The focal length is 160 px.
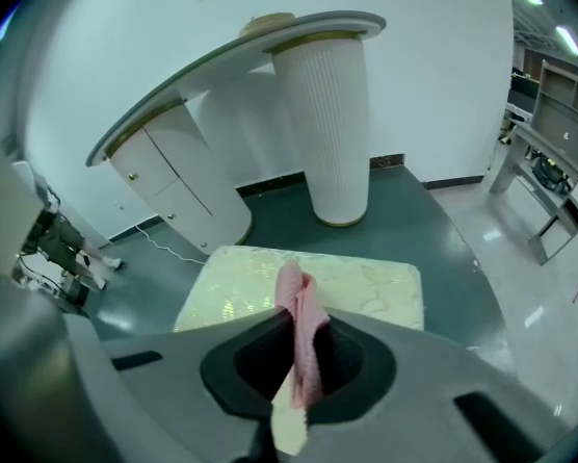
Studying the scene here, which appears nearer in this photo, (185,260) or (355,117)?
(355,117)

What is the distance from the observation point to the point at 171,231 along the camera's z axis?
4.124 feet

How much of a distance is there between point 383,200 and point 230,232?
0.876m

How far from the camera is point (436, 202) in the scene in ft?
2.184

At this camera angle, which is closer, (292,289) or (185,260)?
(292,289)

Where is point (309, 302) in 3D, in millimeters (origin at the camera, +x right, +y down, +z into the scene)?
(13, 47, 98)

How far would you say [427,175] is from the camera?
97.2cm

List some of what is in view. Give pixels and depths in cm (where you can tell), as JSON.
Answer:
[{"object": "white ribbed column", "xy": [334, 123], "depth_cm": 40.4}, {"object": "pink cloth", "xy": [297, 305]}]

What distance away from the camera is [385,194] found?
0.817 m

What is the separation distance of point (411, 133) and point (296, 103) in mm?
906

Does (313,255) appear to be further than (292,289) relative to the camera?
Yes

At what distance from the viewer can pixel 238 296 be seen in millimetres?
213

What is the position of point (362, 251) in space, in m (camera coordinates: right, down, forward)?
(0.330, 0.091, 0.657)

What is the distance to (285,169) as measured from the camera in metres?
1.043

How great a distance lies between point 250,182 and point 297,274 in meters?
1.123

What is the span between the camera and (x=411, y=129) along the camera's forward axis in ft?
2.413

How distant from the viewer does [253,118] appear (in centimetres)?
78.4

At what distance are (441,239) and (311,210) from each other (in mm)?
704
